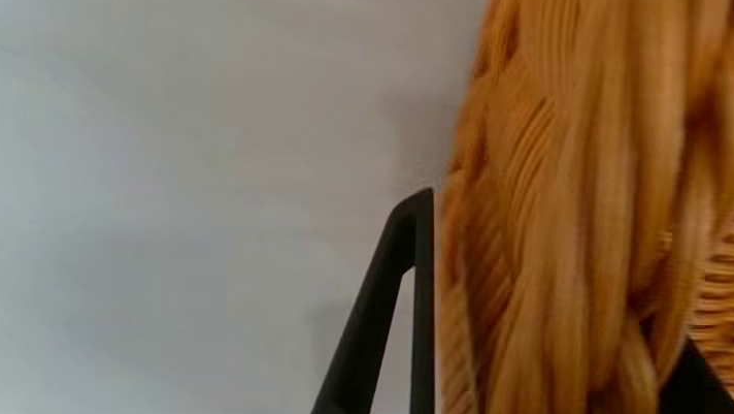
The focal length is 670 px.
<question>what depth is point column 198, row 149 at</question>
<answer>Roughly 139 millimeters.</answer>
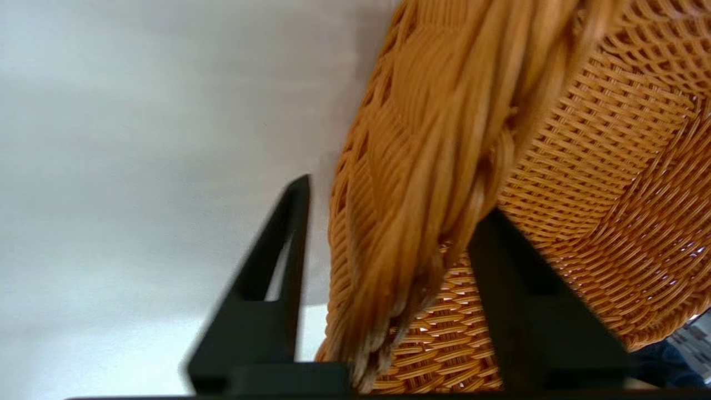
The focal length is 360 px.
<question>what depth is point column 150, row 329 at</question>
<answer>Roughly 170 millimeters.</answer>
